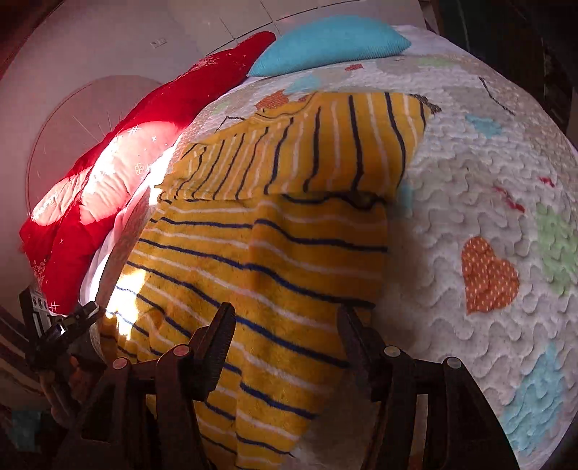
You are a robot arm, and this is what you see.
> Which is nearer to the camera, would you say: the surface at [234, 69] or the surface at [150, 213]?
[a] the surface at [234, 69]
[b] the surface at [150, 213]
[b]
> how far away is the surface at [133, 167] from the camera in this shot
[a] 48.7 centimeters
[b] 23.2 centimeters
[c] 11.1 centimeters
[a]
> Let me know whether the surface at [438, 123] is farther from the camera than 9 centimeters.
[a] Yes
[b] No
[a]
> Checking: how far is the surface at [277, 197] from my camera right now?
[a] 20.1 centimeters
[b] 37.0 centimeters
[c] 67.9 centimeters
[a]
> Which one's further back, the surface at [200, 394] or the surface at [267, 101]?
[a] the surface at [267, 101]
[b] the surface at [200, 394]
[a]
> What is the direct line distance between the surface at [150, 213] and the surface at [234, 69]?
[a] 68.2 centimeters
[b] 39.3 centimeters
[a]
